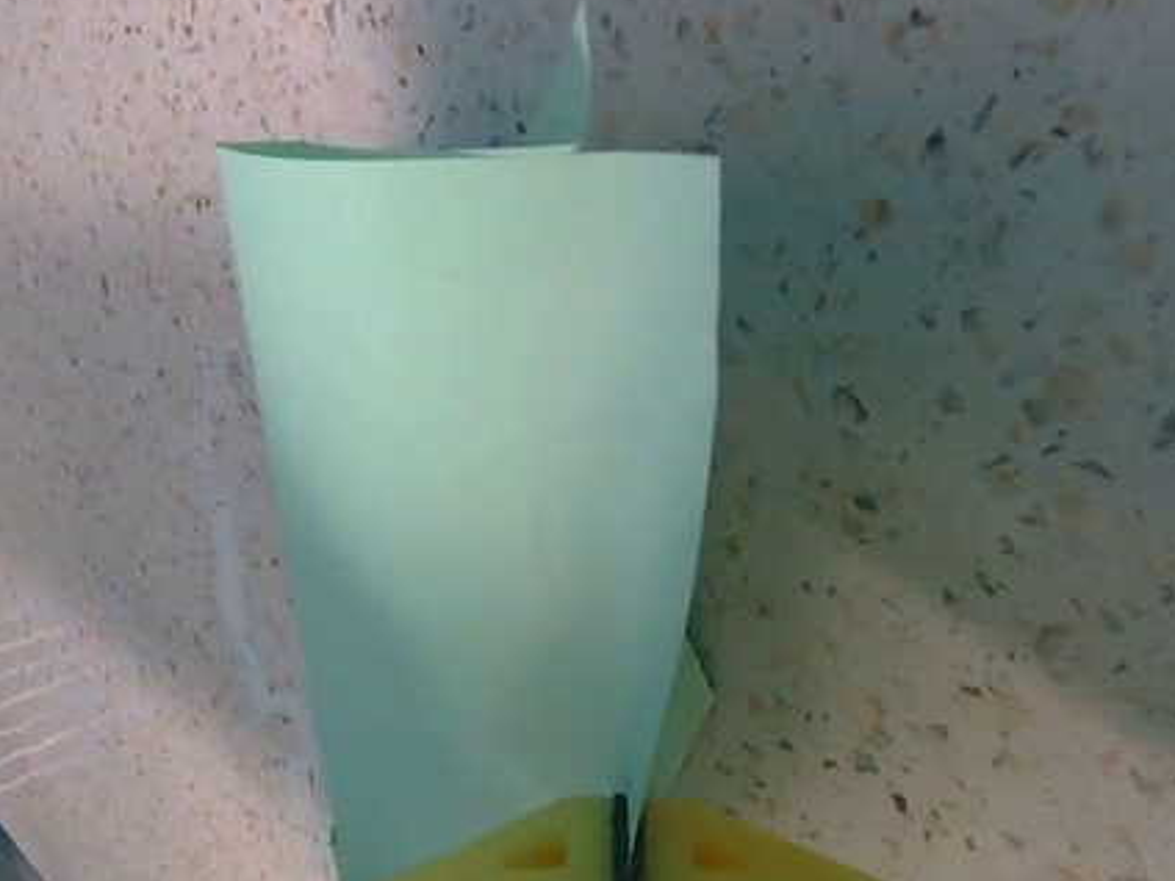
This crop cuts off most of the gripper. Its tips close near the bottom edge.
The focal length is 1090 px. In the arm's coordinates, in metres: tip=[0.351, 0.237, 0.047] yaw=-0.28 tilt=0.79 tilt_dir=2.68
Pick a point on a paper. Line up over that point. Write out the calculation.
Paper: at (483, 325)
Where the gripper would land: (884, 686)
Gap right in the image ≈ -0.035 m
Gap up in the image ≈ 0.039 m
Image right, in the arm's axes = (cos(yaw), sin(yaw)) = (cos(-0.28), sin(-0.28)) = (0.961, -0.276)
Image up, in the arm's axes = (-sin(yaw), cos(yaw)) = (0.276, 0.961)
Move = gap right × image right + gap up × image up = -0.035 × (0.961, -0.276) + 0.039 × (0.276, 0.961) = (-0.023, 0.047) m
Goal = tip + move = (0.351, 0.237) + (-0.023, 0.047) = (0.328, 0.284) m
Distance to move = √((-0.023)² + 0.047²) = 0.052 m
Already lined up (within 0.02 m)? 0.052 ≥ 0.02, so no
